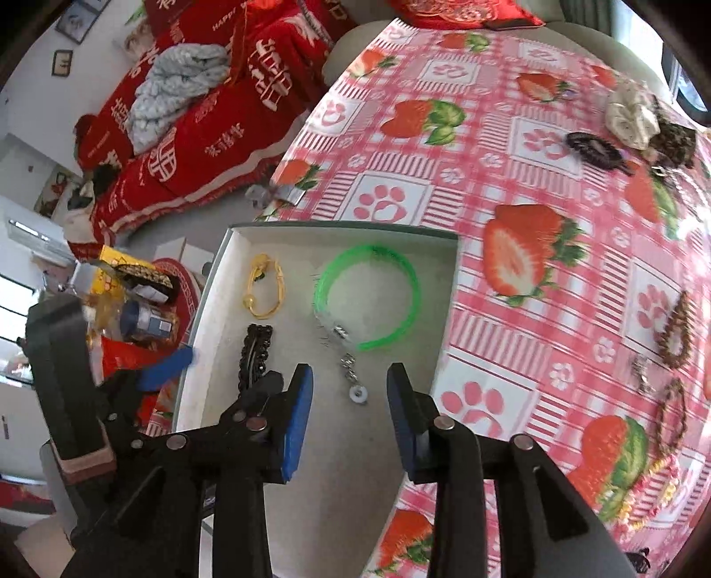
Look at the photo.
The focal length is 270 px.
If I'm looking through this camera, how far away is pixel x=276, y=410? About 3.3 in from the camera.
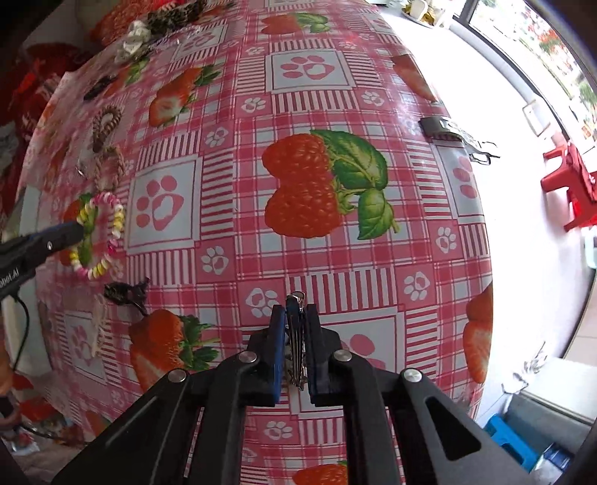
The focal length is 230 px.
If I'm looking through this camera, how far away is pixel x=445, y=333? About 4.9 in from the camera.
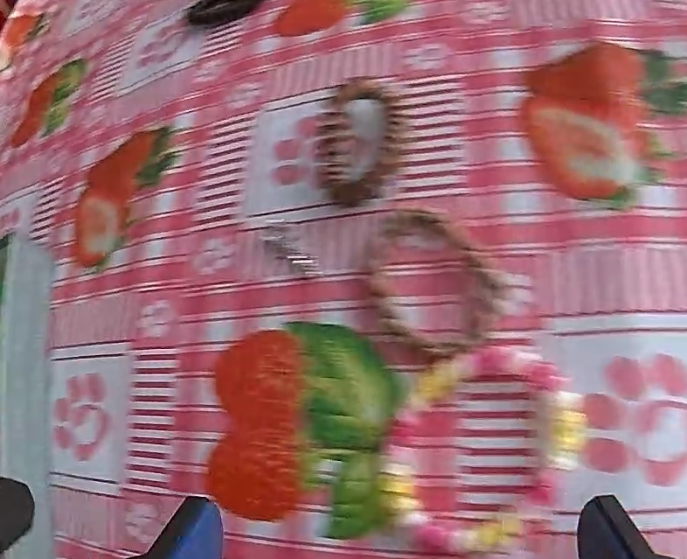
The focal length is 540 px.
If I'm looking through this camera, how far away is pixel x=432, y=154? About 8.7 in from the camera.
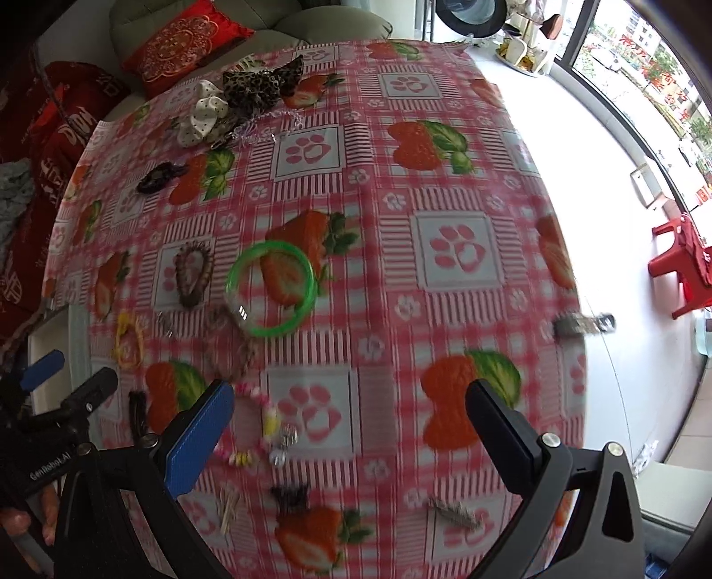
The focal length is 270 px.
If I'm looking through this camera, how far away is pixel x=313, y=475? About 7.1 in from the camera.
